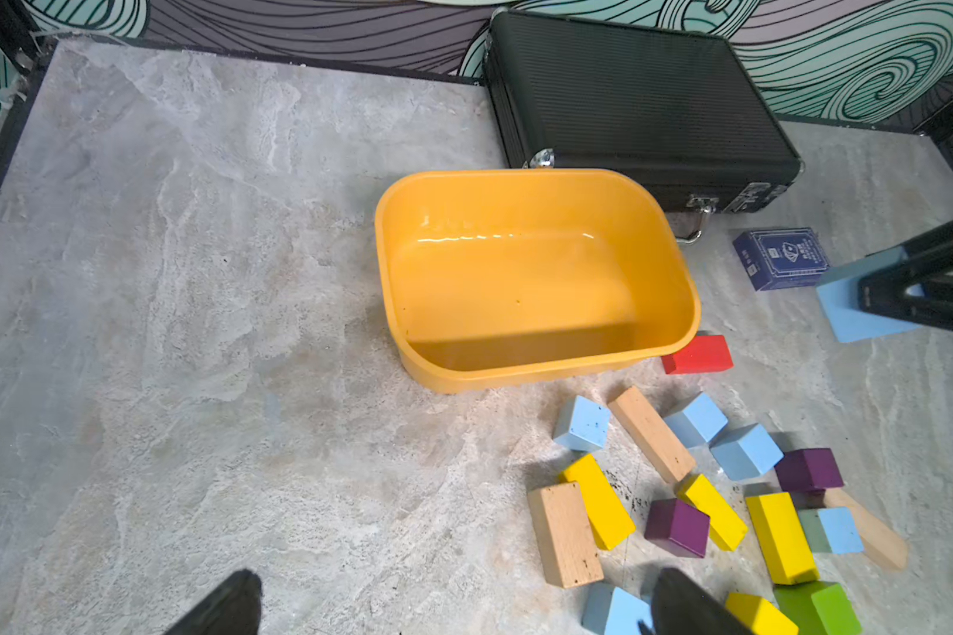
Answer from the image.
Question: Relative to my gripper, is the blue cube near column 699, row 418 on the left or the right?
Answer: right

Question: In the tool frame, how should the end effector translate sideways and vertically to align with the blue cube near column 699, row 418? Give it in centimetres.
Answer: 19.3 right and 9.4 down

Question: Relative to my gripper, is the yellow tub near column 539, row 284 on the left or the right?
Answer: right

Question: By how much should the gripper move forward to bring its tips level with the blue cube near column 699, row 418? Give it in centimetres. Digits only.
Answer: 19.6

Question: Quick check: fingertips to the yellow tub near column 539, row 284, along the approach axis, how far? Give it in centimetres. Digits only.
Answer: 29.1

